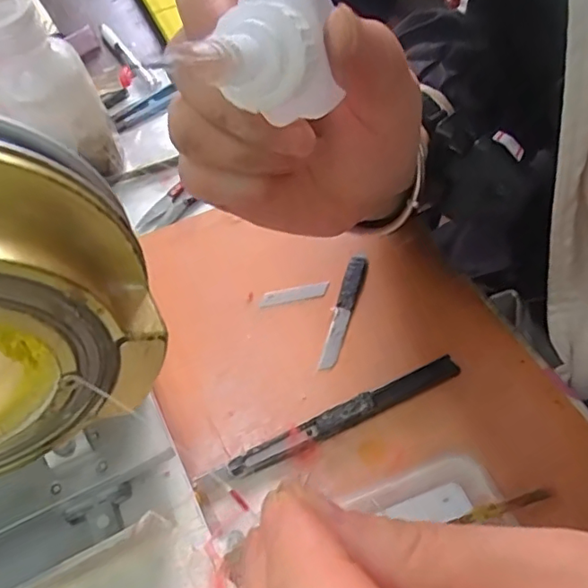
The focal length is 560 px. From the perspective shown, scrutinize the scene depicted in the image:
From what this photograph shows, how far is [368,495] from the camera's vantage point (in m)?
0.258

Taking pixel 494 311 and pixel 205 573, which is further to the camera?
pixel 494 311

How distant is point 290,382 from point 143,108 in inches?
10.87

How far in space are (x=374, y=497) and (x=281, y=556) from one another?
0.585ft

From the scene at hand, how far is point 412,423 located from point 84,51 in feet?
1.476

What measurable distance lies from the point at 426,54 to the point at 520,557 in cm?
25.6

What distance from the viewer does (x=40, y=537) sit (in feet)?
0.797

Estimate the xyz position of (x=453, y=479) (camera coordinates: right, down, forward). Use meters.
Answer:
(0.074, 0.086, 0.258)

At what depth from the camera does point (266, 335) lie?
32.0cm

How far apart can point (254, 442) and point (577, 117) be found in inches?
7.94

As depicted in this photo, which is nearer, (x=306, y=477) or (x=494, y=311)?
(x=306, y=477)

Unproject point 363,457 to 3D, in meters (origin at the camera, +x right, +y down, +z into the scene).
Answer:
(0.034, 0.080, 0.274)

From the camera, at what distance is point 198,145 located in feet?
0.578

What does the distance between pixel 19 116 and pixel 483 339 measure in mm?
304

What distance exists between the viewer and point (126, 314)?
0.167 meters

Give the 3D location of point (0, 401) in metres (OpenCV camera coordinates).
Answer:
(-0.086, 0.031, 0.163)

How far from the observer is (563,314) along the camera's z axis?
0.293m

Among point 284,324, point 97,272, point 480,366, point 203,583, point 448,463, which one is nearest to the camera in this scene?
point 97,272

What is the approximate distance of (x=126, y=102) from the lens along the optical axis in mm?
469

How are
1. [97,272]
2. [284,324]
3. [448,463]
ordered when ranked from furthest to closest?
1. [284,324]
2. [448,463]
3. [97,272]

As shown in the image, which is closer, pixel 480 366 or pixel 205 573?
pixel 205 573

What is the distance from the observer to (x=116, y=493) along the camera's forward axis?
0.801 ft

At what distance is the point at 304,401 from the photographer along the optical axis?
293 mm
